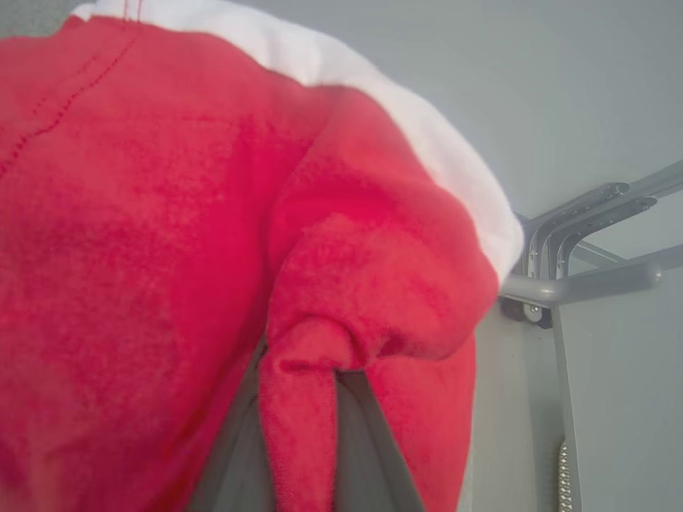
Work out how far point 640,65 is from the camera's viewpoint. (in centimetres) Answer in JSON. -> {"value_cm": 41.8}
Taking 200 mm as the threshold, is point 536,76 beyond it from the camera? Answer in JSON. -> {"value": true}
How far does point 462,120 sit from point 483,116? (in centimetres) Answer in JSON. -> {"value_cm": 3.1}
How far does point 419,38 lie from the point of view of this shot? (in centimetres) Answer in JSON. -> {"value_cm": 43.2}
